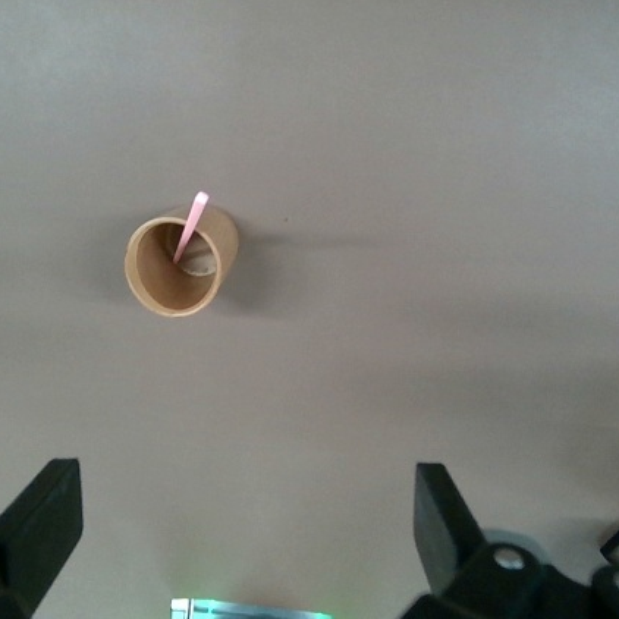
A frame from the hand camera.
Determine the left-right offset of the pale pink chopstick from the fingertips. Measure in cm. Format: JSON Count right as positive. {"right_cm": -4.4}
Along the hand's own axes, what displacement gets it to the tan-brown holder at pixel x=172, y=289 in cm? Format: JSON Positive means right and down and forward. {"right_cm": -9.3, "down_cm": -0.1, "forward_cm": 35.2}
What is the vertical displacement of the pale pink chopstick from the gripper axis in the gripper's own frame in cm? Format: JSON Positive means down. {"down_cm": -8.0}
How much reach is still needed along the approach axis to get level with the pale pink chopstick in cm? Format: JSON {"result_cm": 21.0}
